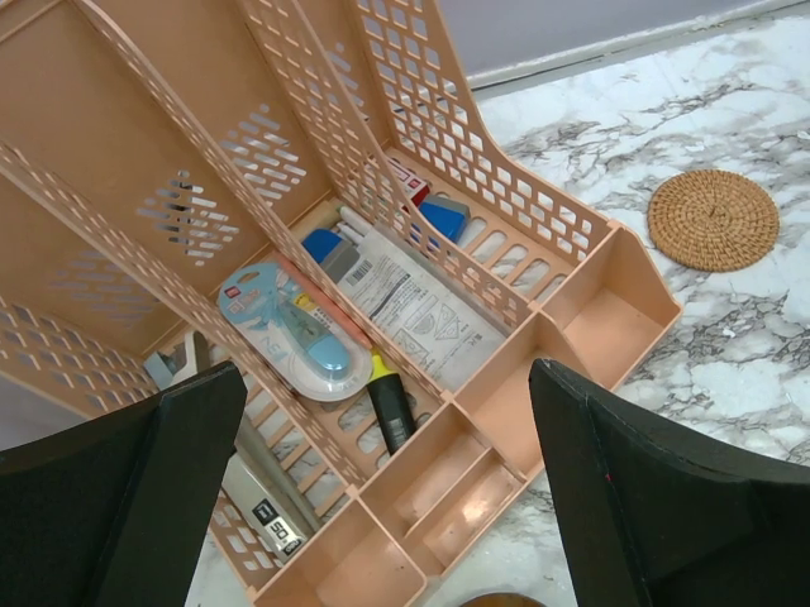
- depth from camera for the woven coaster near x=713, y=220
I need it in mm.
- 405 millimetres or so.
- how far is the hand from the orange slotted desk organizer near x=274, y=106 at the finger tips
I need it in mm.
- 313 millimetres from the fingertips.
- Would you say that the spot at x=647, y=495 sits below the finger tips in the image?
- Yes.
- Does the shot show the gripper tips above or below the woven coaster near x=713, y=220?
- The gripper tips appear below the woven coaster near x=713, y=220 in the shot.
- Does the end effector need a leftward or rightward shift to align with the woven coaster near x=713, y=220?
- Pretty sure it's right.
